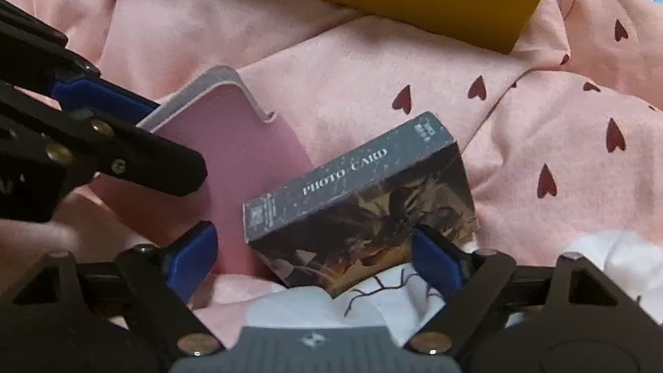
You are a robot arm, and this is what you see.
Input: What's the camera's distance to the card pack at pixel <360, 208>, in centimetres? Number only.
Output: 13.7
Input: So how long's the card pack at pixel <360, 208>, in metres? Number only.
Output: 0.081
